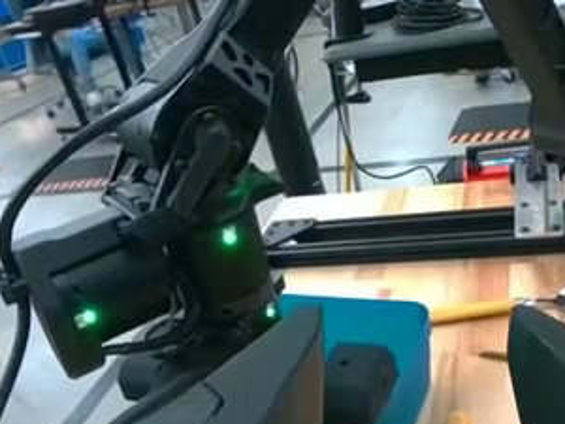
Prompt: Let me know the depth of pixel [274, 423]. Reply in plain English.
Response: The camera sees pixel [274, 423] at a depth of 2.6 inches.

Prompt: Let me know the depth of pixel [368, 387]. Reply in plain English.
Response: The camera sees pixel [368, 387] at a depth of 13.6 inches.

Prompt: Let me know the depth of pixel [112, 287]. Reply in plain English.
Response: The camera sees pixel [112, 287] at a depth of 12.6 inches.

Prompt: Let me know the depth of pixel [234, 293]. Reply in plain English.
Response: The camera sees pixel [234, 293] at a depth of 13.9 inches.

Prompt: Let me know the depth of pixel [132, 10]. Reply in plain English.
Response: The camera sees pixel [132, 10] at a depth of 176.6 inches.

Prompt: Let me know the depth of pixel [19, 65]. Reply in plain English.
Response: The camera sees pixel [19, 65] at a depth of 219.8 inches.

